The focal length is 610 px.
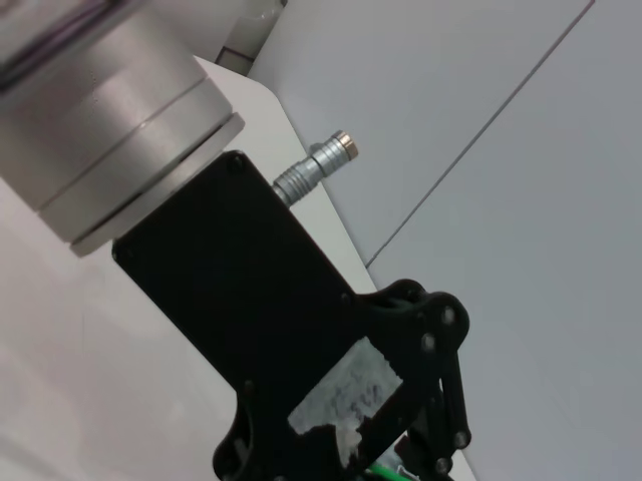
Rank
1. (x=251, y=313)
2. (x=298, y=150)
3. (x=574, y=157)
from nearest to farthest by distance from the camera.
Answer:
(x=251, y=313) → (x=574, y=157) → (x=298, y=150)

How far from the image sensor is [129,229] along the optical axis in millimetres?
125

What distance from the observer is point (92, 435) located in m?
0.28

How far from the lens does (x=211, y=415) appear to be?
12.71 inches

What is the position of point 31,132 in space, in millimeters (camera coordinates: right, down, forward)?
(-55, -20, 114)

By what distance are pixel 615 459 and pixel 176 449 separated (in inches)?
10.09

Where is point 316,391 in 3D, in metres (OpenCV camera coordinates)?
(-0.003, 0.035, 0.142)

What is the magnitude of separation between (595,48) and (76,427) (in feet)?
1.24

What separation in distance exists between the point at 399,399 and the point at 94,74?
0.323ft

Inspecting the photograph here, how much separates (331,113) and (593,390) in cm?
37.9

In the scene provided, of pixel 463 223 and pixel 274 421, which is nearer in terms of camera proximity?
pixel 274 421

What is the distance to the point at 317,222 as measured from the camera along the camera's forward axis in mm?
570

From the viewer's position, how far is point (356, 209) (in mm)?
583

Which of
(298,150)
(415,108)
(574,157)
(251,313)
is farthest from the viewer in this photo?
(298,150)

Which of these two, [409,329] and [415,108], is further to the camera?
[415,108]

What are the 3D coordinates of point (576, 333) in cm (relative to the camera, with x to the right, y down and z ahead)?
(15.9, 5.9, 39.3)

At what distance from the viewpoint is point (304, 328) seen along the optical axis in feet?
0.46

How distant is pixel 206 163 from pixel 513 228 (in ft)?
1.16

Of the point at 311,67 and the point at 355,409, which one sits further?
the point at 311,67

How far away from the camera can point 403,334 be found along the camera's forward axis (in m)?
0.15

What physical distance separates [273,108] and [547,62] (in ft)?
1.15

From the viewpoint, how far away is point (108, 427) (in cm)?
28.3

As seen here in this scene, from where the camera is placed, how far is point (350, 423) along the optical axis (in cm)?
14.5
